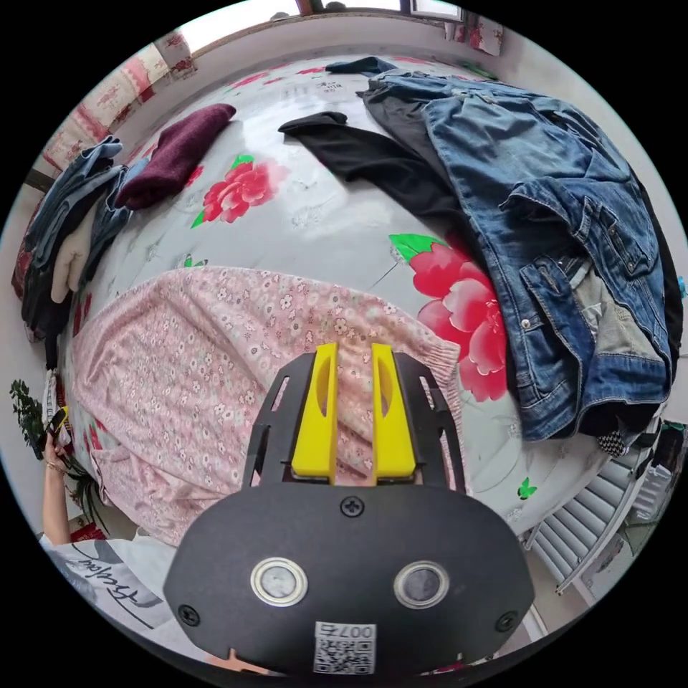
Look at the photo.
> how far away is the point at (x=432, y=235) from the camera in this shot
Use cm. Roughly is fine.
18 centimetres
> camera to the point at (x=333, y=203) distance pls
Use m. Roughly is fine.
0.20 metres
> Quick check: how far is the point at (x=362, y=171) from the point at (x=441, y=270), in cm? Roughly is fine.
15 centimetres
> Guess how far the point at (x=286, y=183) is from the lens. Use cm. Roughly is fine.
20 centimetres
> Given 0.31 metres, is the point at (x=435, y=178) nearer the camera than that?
yes
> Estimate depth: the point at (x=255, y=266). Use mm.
199 millimetres
